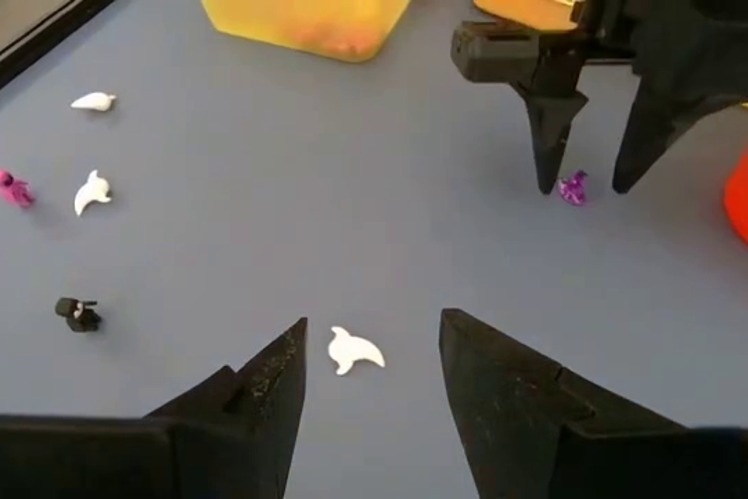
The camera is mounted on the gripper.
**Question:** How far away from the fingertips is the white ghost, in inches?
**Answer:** 5.9 inches

